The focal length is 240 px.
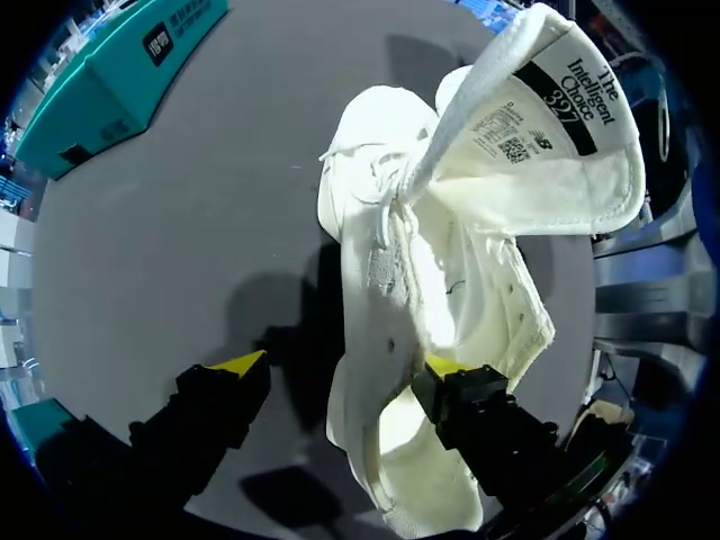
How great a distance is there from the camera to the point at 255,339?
0.161 meters

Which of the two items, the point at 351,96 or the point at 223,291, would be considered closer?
the point at 223,291

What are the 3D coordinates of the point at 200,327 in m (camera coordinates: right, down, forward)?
(-0.119, 0.046, 0.156)

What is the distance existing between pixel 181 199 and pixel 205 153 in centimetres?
4.9

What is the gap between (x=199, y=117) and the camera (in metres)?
0.174

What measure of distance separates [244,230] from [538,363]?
0.319m

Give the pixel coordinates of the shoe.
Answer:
(383, 281)

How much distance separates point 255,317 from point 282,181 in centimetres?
10.8

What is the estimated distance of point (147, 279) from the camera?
0.153 meters

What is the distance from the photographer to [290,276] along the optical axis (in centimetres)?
17.0

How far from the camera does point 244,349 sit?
0.159 m

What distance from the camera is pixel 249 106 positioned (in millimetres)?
181

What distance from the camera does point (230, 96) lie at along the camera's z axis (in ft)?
0.592

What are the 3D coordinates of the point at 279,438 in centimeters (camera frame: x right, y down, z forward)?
(-6.0, 13.8, 15.3)

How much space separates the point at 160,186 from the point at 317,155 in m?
0.157

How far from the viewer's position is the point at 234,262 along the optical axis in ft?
0.544

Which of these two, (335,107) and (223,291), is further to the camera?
(335,107)
